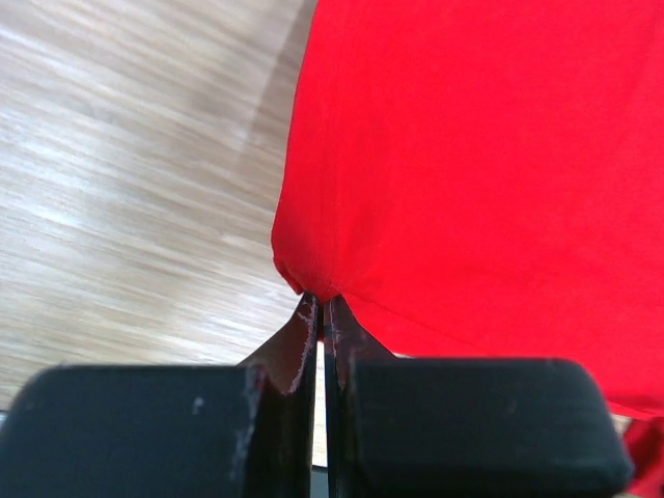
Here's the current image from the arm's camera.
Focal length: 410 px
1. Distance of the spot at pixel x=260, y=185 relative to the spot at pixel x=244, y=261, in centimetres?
4.0 cm
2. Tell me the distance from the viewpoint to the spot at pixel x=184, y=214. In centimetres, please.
19.7 cm
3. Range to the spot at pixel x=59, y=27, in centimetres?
16.7 cm
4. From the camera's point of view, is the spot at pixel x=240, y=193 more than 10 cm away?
yes
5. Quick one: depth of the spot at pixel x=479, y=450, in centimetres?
3.0 cm
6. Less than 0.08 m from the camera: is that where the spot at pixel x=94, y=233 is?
no
